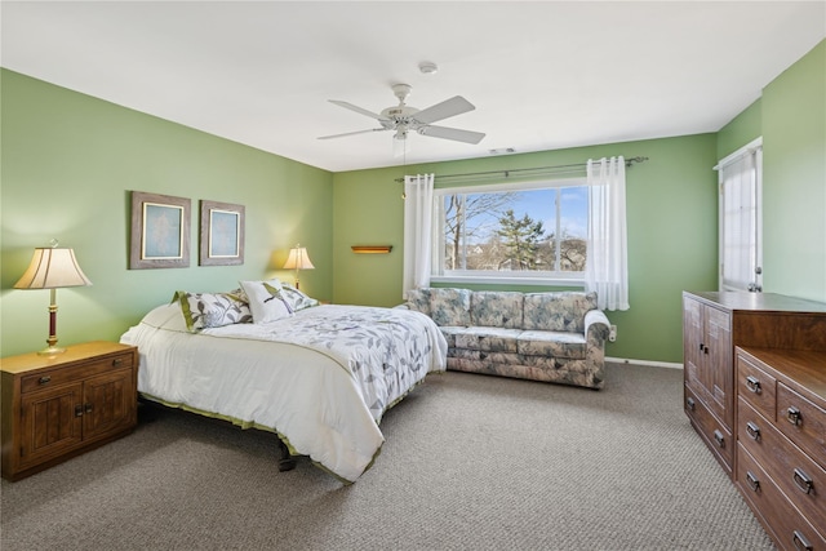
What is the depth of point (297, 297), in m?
4.086
